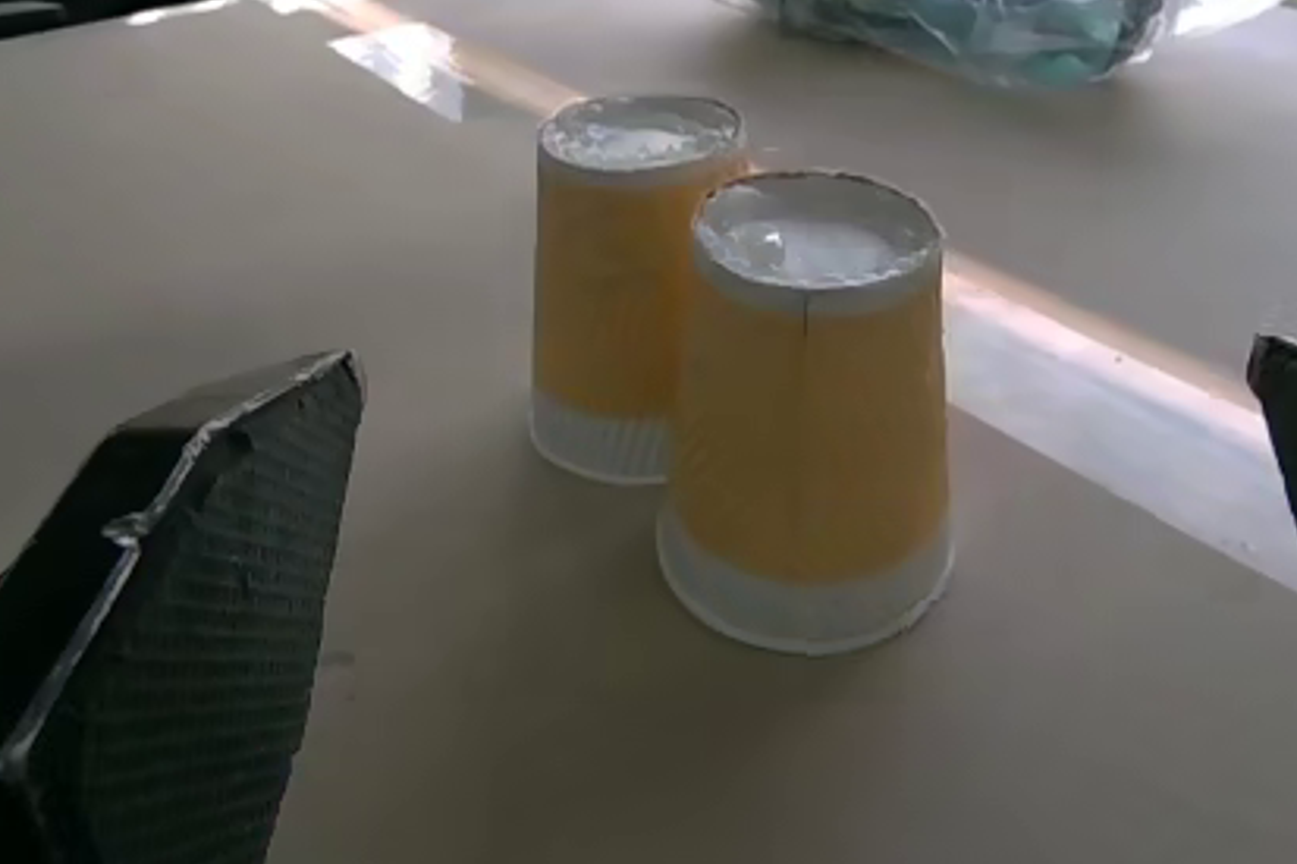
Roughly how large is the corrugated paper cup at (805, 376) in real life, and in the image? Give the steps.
Physical span ≈ 10.3 cm
Edge pixels: (805, 174), (805, 651)
Span in pixels = 651 − 174 = 477 px
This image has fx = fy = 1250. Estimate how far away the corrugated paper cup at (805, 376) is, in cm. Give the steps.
Depth = focal length × physical span / span in pixels = 1250 × 10.3 / 477 = 27.0 cm
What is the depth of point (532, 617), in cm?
28.3
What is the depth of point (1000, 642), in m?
0.265
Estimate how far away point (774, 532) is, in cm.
26.3
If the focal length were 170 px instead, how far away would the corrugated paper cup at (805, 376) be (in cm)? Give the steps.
Depth = focal length × physical span / span in pixels = 170 × 10.3 / 477 = 3.7 cm
